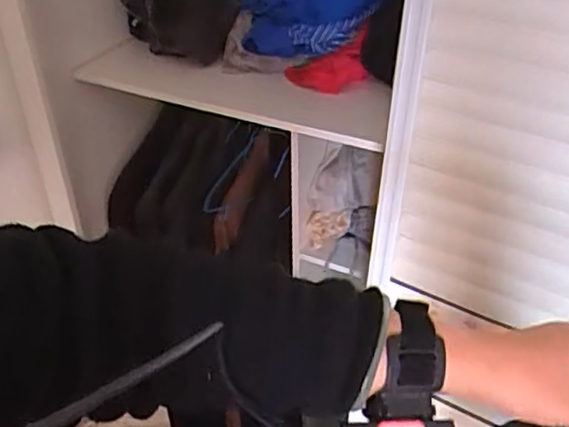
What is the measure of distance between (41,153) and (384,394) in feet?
2.98

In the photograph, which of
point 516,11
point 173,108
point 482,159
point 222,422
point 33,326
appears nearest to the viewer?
point 33,326

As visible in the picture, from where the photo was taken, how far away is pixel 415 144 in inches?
35.49

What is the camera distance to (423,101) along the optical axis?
87.9 centimetres

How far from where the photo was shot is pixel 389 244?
1015 mm

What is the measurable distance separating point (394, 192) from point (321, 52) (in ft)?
1.00

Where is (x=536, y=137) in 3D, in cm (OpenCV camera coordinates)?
(30.6, -9.2, 78.8)

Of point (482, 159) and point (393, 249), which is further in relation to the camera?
point (393, 249)

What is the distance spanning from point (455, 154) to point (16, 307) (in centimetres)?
66.0

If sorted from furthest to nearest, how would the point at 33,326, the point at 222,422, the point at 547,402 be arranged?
the point at 222,422, the point at 547,402, the point at 33,326

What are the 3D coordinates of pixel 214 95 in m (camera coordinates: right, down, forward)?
(-0.118, -0.198, 1.088)

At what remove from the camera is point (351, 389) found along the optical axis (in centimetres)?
38.3

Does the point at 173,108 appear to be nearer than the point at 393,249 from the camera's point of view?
No

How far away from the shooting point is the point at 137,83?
43.60 inches

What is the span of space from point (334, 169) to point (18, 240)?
1107mm

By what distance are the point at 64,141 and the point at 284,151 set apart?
424 millimetres

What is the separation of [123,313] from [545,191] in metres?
0.65

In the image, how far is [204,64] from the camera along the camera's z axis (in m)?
1.19

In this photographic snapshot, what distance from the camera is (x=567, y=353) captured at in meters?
0.41

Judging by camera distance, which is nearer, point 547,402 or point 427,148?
point 547,402

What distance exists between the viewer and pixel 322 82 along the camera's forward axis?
1.15m

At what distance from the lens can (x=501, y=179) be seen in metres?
0.84

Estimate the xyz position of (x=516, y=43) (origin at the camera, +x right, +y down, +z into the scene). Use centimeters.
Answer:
(27.2, -19.9, 76.0)
